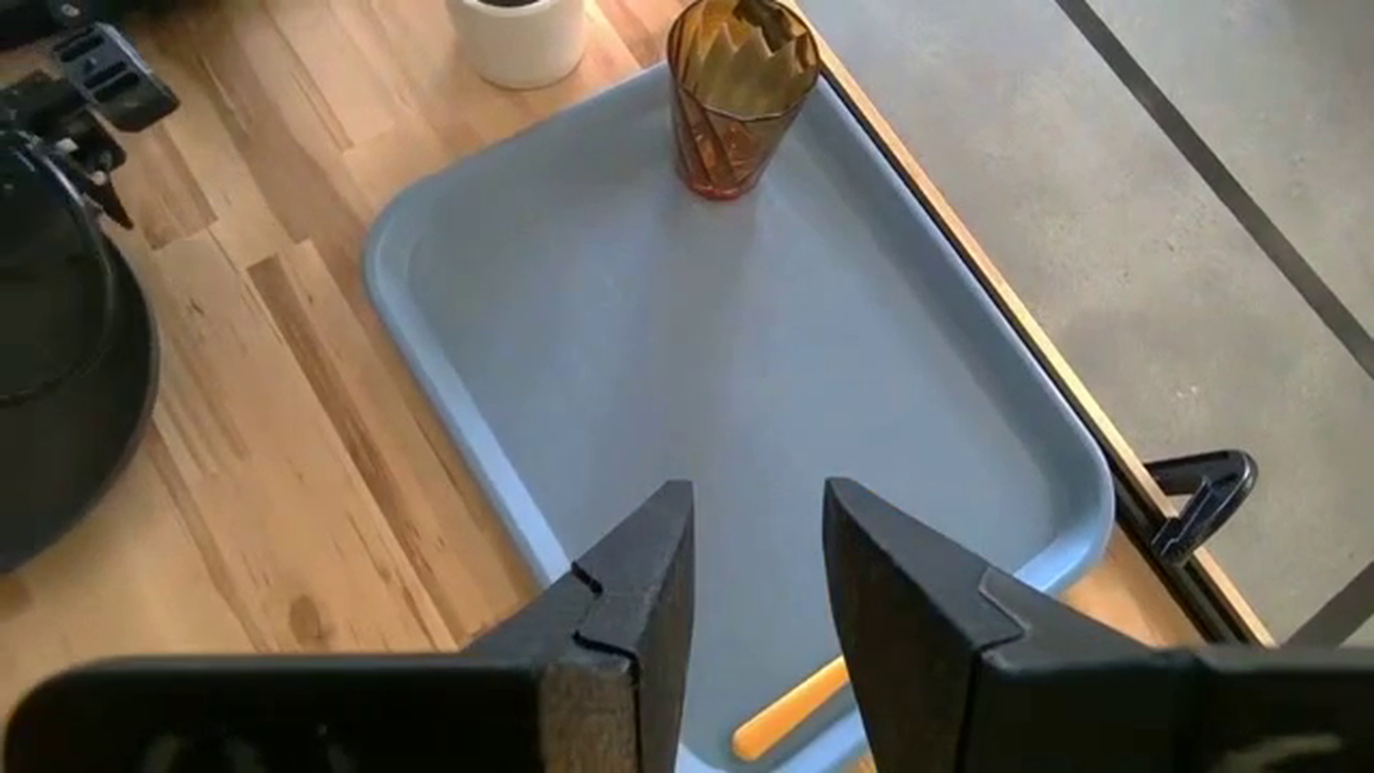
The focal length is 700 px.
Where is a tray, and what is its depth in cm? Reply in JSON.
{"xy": [756, 344], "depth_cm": 48.1}
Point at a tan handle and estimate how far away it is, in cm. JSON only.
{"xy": [795, 707], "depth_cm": 42.0}
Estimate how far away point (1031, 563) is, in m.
0.46
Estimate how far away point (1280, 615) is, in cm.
137.7
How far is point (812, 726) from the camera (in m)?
0.42
